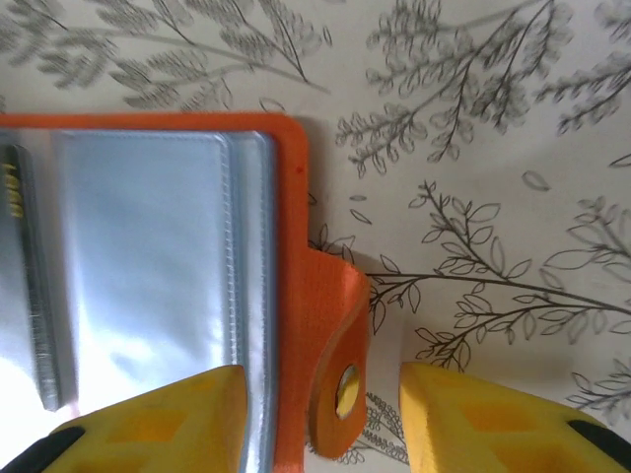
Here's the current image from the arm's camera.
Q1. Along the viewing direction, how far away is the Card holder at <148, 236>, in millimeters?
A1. approximately 110 millimeters

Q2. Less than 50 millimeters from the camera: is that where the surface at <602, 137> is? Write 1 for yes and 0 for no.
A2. 0

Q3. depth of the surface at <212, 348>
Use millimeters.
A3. approximately 107 millimeters

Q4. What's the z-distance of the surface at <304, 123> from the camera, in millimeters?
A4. approximately 91 millimeters

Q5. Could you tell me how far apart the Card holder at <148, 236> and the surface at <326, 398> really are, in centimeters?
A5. approximately 6.6 centimeters

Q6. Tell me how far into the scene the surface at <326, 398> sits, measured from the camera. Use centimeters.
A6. approximately 9.2 centimeters

